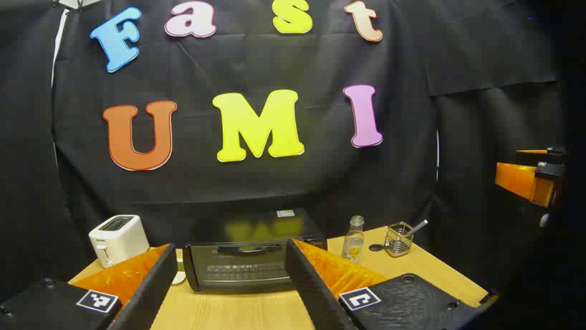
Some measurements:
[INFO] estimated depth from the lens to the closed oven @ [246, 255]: 46 cm
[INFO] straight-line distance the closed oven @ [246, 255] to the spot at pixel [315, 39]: 97 cm
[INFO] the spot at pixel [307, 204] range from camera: 88 cm
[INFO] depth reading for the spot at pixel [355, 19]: 91 cm
